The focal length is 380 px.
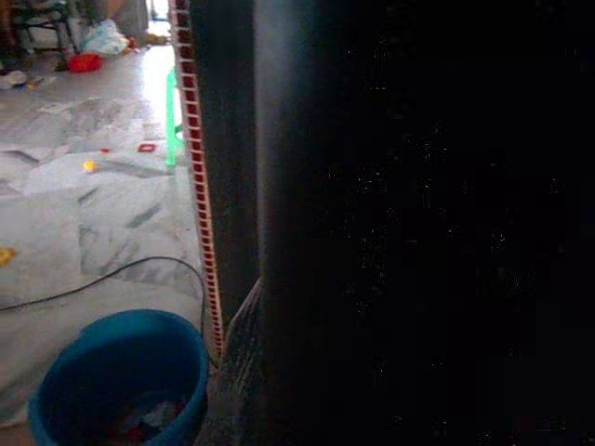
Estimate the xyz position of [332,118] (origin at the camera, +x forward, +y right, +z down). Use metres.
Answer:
(0.057, 0.005, -0.015)

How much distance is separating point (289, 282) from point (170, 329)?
742 millimetres

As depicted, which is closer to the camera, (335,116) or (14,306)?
(335,116)

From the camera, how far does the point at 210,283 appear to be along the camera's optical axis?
76.9 cm

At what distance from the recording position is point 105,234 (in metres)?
1.262

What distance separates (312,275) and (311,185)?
1.6 cm

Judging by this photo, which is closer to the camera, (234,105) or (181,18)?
(181,18)

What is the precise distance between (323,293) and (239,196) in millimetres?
576

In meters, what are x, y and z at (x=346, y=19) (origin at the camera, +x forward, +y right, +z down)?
(0.053, 0.007, -0.028)

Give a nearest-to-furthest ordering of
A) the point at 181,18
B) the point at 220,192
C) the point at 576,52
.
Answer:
the point at 576,52 < the point at 181,18 < the point at 220,192

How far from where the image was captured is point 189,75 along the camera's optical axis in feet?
1.583

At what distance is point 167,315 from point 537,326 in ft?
2.479

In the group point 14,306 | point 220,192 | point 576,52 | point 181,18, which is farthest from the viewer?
point 14,306

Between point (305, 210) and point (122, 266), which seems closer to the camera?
point (305, 210)

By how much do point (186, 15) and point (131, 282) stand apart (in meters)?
0.861

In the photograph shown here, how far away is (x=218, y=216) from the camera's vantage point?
0.645 m

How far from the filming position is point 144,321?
738mm

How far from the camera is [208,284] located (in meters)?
0.774

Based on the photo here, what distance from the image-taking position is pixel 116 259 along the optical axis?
46.25 inches

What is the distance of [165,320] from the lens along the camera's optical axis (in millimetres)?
737

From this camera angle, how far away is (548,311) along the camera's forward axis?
6.4 centimetres

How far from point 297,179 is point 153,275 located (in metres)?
1.163

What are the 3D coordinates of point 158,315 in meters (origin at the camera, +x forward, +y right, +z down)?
(0.738, -0.272, 0.185)
